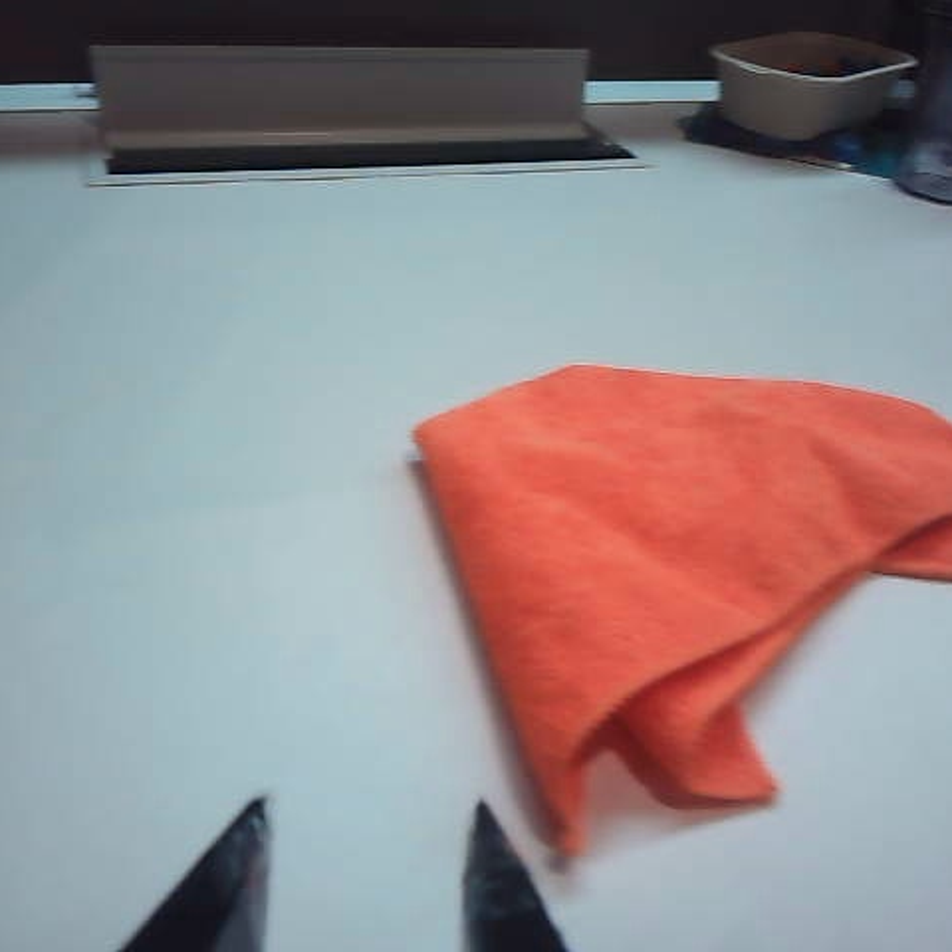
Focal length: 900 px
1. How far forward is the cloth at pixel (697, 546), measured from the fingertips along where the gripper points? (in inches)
About 7.0 in.
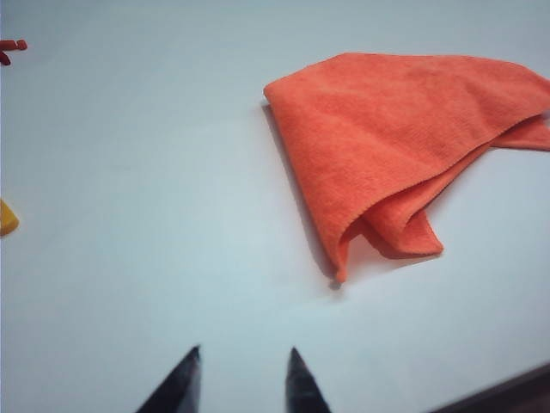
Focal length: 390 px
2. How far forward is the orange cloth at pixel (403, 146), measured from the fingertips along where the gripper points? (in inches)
About 6.7 in.
